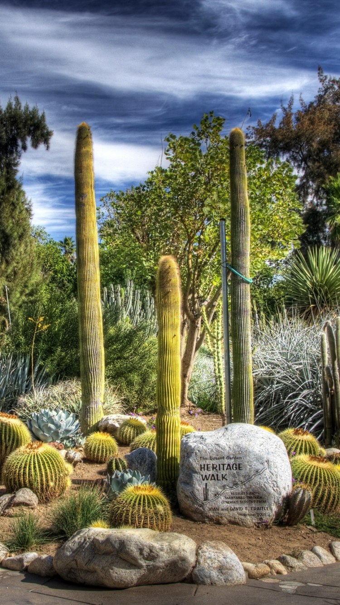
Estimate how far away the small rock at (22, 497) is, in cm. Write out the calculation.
Edge pixels: (11, 500), (38, 500)
Physical size ≈ 25.4 cm
Apparent size = 38 - 11 = 27 px
Focal length ≈ 530 px
Depth = focal length × physical size / apparent size = 530 × 25.4 / 27 = 498.6 cm
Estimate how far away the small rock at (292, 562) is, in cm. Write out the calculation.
Edge pixels: (280, 555), (304, 569)
Physical size ≈ 20.8 cm
Apparent size = √((304 - 280)² + (569 - 555)²) = 28 px
Depth = focal length × physical size / apparent size = 530 × 20.8 / 28 = 393.7 cm
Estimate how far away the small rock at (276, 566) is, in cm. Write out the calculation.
Edge pixels: (263, 561), (287, 573)
Physical size ≈ 19.9 cm
Apparent size = √((287 - 263)² + (573 - 561)²) = 27 px
Depth = focal length × physical size / apparent size = 530 × 19.9 / 27 = 390.6 cm
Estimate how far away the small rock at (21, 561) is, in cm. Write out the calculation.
Edge pixels: (1, 566), (38, 556)
Physical size ≈ 28.4 cm
Apparent size = √((38 - 1)² + (566 - 556)²) = 38 px
Depth = focal length × physical size / apparent size = 530 × 28.4 / 38 = 396.1 cm
